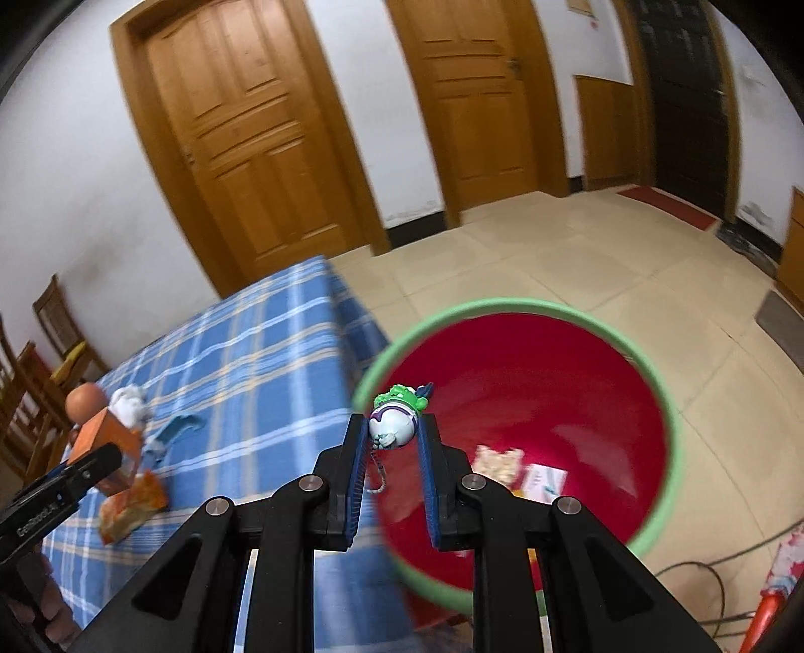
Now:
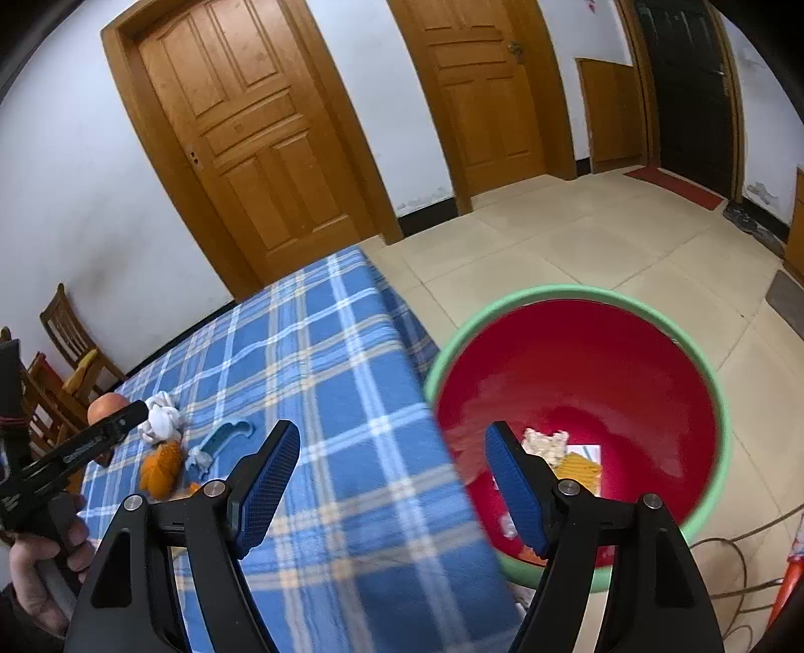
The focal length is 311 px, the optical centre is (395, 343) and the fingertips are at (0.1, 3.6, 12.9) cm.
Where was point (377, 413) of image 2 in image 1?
[305, 414]
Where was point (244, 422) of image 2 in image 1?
[193, 416]
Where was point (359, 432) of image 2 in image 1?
[287, 431]
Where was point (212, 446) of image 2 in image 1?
[166, 436]
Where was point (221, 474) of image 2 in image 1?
[172, 462]
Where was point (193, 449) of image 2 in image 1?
[149, 438]
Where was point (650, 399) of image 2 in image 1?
[606, 419]
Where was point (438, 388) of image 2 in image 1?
[371, 395]
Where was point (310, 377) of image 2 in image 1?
[256, 378]
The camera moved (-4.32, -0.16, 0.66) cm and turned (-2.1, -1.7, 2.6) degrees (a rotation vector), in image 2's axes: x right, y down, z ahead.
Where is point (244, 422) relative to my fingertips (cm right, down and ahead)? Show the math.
Match in image 1: (193, 416)
Lens distortion: too large to triangulate
Depth by eye ≈ 22.6 cm
Right of the camera ≈ -12.2 cm
Down from the camera ≈ 6.4 cm
From the fingertips = (right, down, depth) − fingertips = (-12.2, 6.4, 22.6) − (0.1, 3.6, 12.9) = (-12.3, 2.8, 9.7) cm
If I closed now, would that point be between the fingertips? no
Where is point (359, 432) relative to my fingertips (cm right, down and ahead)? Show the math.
Match in image 1: (287, 431)
Lens distortion: too large to triangulate
Depth by eye ≈ 20.0 cm
Right of the camera ≈ -2.4 cm
Down from the camera ≈ 5.9 cm
From the fingertips = (right, down, depth) − fingertips = (-2.4, 5.9, 20.0) − (0.1, 3.6, 12.9) = (-2.5, 2.3, 7.1) cm
If I closed now, would that point be between the fingertips? no
